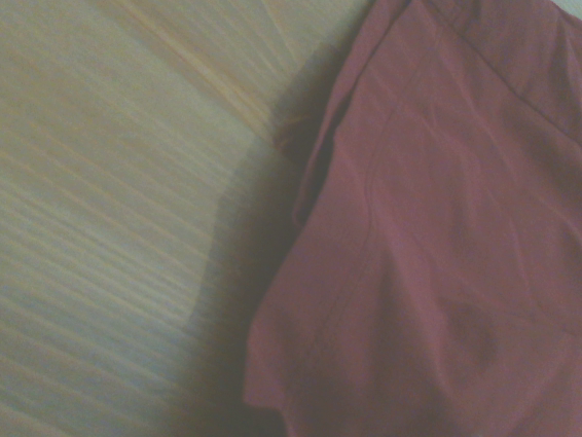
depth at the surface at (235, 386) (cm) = 15.5
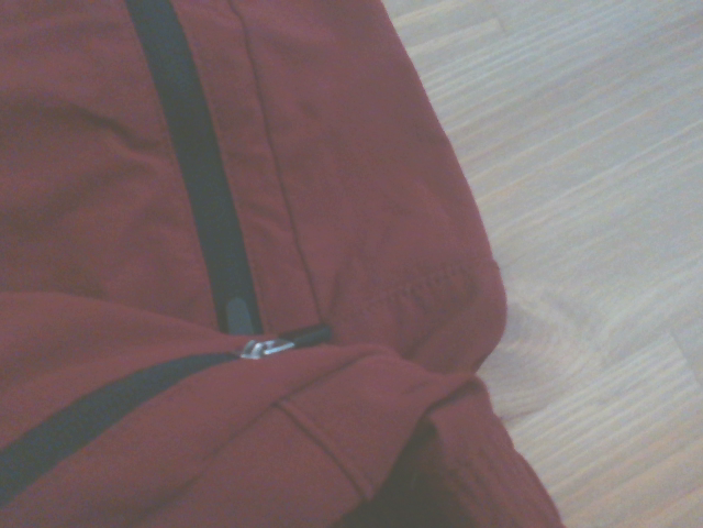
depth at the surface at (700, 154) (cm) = 22.0
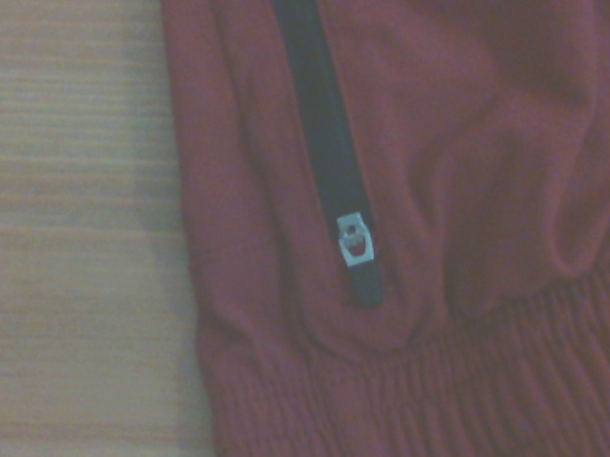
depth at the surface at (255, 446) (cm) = 22.8
